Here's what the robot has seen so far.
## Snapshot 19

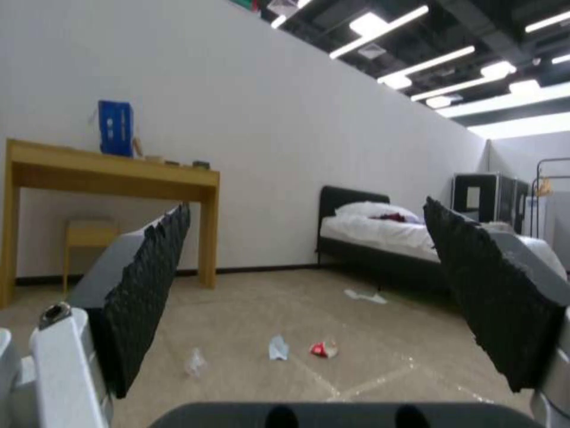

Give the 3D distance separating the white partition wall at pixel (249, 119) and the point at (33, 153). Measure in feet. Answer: Approximately 6.1 feet.
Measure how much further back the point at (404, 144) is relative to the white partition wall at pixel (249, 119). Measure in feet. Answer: Approximately 5.2 feet.
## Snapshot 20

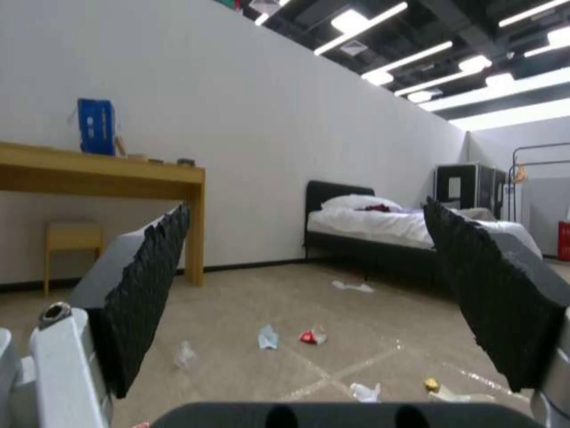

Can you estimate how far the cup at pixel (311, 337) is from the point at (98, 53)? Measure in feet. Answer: Approximately 7.8 feet.
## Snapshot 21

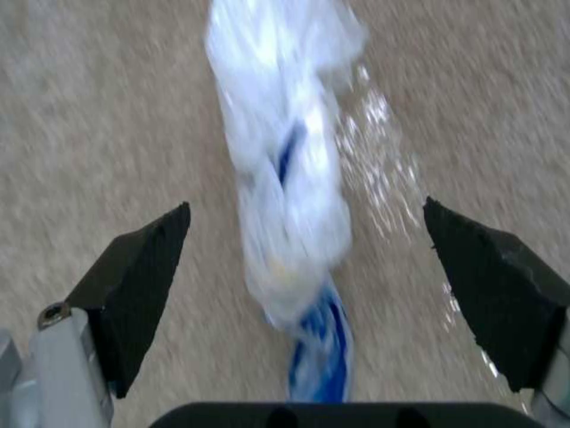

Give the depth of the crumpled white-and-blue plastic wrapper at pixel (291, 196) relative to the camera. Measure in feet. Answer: Approximately 0.4 feet.
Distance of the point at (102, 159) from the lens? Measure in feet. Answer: Approximately 0.6 feet.
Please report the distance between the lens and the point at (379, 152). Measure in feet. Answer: Approximately 0.6 feet.
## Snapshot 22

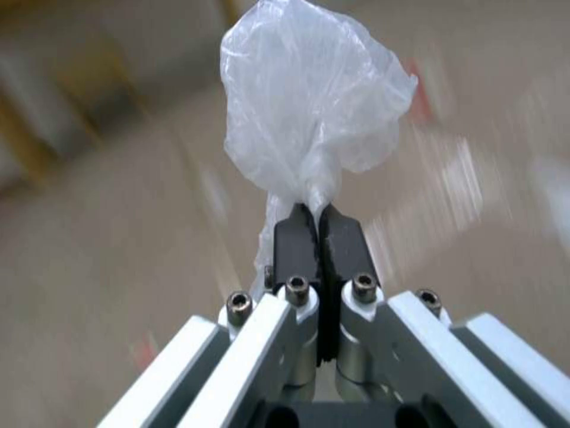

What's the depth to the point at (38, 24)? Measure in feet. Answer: Approximately 5.0 feet.
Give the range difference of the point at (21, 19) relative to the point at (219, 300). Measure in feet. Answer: Approximately 2.5 feet.
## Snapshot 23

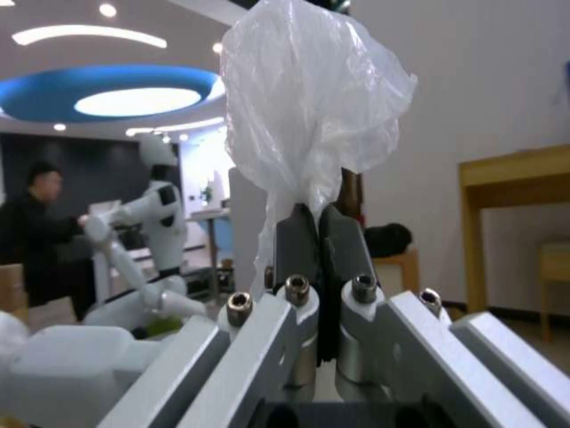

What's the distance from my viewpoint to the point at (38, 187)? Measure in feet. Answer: Approximately 8.1 feet.
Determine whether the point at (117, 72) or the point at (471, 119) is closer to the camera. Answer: The point at (471, 119).
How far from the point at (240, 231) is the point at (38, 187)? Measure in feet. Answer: Approximately 5.7 feet.
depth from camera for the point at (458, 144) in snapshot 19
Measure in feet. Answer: Approximately 18.9 feet.
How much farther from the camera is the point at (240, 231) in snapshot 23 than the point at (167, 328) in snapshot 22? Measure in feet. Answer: 6.4 feet.
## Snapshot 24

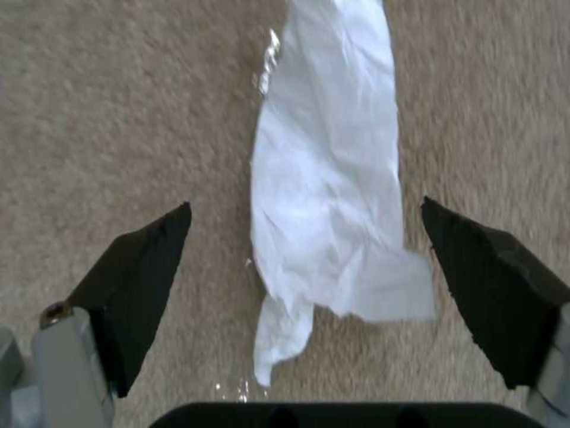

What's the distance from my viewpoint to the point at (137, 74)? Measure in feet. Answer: Approximately 0.4 feet.
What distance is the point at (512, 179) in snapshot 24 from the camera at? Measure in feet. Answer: Approximately 0.5 feet.
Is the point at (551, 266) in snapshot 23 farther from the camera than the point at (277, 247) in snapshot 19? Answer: No.
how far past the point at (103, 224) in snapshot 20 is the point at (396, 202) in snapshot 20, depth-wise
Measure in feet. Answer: Approximately 8.5 feet.
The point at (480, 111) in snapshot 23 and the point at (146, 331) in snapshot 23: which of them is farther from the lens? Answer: The point at (480, 111) in snapshot 23.
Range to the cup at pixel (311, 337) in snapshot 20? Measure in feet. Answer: Approximately 5.3 feet.
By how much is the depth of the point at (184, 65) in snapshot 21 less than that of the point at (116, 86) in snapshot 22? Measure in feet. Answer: 5.5 feet.
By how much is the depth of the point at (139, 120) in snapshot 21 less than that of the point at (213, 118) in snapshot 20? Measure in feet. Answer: 9.4 feet.
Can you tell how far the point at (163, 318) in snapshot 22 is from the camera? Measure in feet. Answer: Approximately 2.5 feet.
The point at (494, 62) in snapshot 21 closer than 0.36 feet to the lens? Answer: No.
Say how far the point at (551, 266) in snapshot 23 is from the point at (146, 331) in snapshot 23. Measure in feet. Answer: Approximately 7.2 feet.
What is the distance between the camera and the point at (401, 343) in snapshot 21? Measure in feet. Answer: Approximately 0.6 feet.
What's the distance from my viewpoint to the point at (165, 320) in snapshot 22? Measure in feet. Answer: Approximately 2.5 feet.
